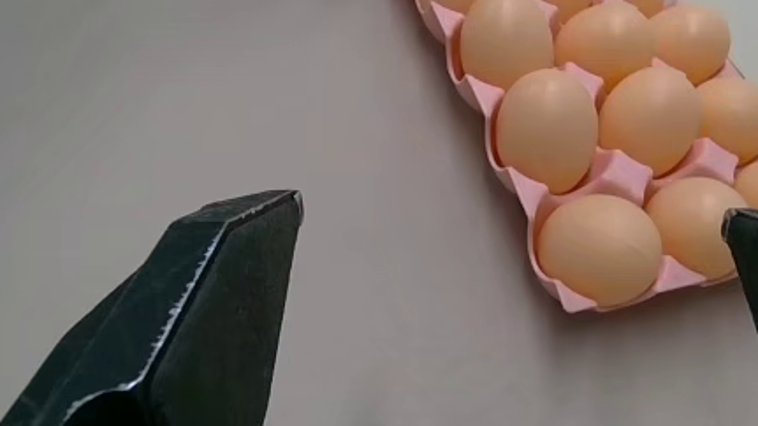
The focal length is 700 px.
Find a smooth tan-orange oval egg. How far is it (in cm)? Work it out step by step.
Location: (598, 242)
Edges: (549, 214), (654, 278)
Span in pixels = √((654 - 549)² + (278 - 214)²) = 123 px
Physical span ≈ 4.1 cm
Depth = focal length × physical span / span in pixels = 700 × 4.1 / 123 = 23.3 cm
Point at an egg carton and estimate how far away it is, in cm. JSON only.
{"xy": [618, 175], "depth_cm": 26.1}
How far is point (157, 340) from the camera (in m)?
0.060
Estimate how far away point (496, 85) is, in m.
0.283
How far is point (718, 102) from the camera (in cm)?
29.3
